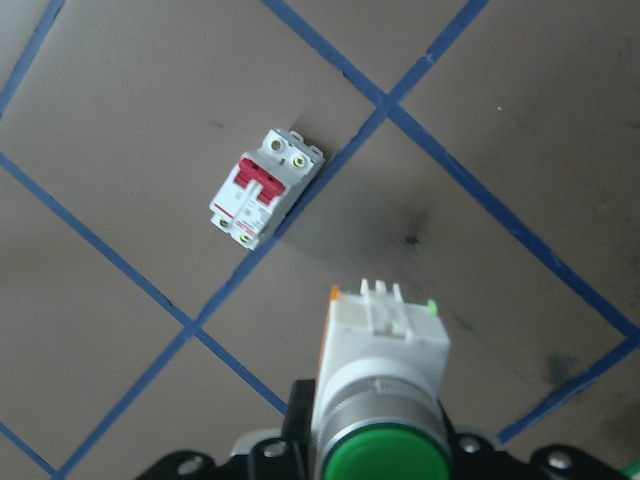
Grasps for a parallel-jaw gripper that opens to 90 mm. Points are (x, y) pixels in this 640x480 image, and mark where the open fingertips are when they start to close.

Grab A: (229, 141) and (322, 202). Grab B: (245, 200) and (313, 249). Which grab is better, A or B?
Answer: A

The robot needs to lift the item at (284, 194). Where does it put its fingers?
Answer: [[228, 165], [297, 217]]

